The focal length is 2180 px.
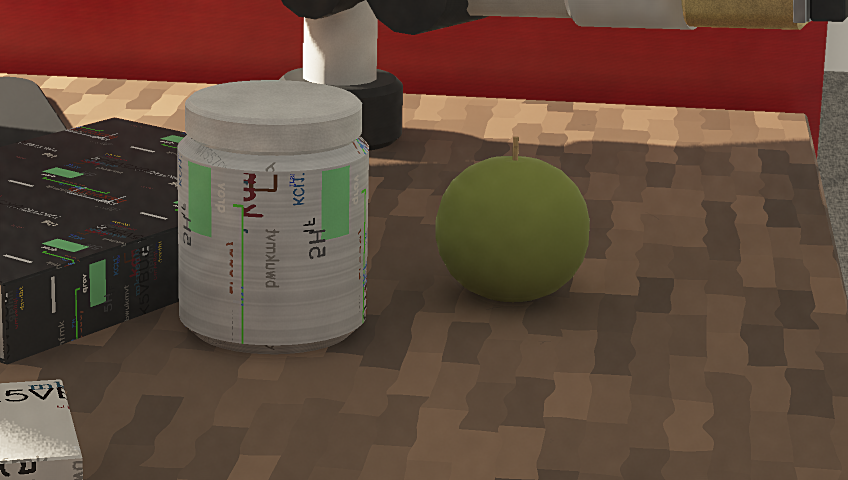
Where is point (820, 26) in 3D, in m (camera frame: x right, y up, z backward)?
(0.240, 0.129, -1.318)

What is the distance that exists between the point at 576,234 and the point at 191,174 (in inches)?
6.72

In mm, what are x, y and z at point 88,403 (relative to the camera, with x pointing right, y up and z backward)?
(-127, -62, -822)

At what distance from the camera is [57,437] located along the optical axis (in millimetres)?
718

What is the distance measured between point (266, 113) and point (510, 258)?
12.9 centimetres

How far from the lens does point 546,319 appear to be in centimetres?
92.8

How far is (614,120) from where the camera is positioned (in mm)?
1275

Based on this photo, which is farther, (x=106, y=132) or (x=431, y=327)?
(x=106, y=132)

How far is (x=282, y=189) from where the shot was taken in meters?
0.853

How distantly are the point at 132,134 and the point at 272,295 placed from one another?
9.55 inches

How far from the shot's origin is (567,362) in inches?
34.57

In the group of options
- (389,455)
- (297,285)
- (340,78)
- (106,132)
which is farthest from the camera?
(340,78)

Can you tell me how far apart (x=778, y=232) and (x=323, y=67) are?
0.904 ft

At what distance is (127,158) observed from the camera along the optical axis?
1036 millimetres

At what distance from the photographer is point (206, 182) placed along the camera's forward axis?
0.861m

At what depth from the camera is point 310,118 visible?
0.853 meters

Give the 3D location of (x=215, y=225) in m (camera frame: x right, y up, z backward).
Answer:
(-0.083, 0.006, -0.863)

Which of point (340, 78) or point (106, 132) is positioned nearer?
point (106, 132)

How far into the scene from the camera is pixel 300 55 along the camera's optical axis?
136.0 cm

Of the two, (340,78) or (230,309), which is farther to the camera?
(340,78)

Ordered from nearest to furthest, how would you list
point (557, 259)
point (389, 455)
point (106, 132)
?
point (389, 455), point (557, 259), point (106, 132)

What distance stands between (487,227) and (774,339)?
0.423 feet

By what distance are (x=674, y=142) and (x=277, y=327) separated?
42.0 centimetres
